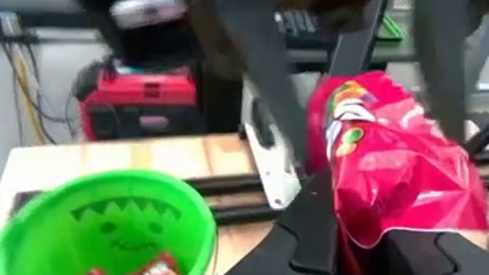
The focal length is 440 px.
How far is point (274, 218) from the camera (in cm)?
57.7
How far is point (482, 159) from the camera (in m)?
0.691
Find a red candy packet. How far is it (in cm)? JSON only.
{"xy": [406, 180], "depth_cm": 8.1}
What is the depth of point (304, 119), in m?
0.121
